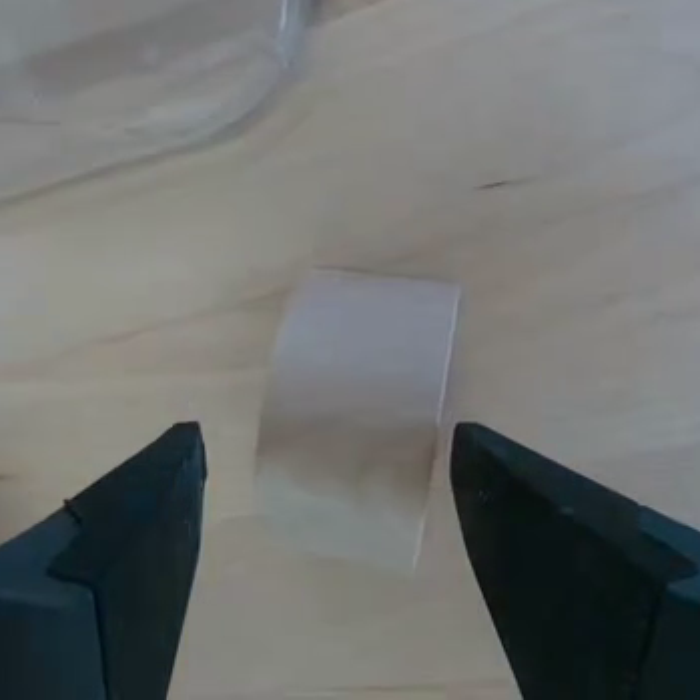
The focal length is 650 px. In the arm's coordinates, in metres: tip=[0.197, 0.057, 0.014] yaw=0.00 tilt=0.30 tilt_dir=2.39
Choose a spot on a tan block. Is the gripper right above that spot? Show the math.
Tan block: at (354, 420)
Spot straight below the gripper: (325, 441)
Gap right in the picture ≈ 0.005 m
Gap up in the picture ≈ 0.004 m
Picture right, in the arm's axes = (cos(yaw), sin(yaw)) = (cos(0.00), sin(0.00)) = (1.000, 0.000)
Picture up, in the arm's axes = (-sin(yaw), cos(yaw)) = (0.000, 1.000)
Move = gap right × picture right + gap up × picture up = 0.005 × (1.000, 0.000) + 0.004 × (0.000, 1.000) = (0.005, 0.004) m
Goal = tip + move = (0.197, 0.057) + (0.005, 0.004) = (0.202, 0.061) m
Distance to move = √(0.005² + 0.004²) = 0.006 m
Lined up (within 0.02 m)? 0.006 < 0.02, so yes
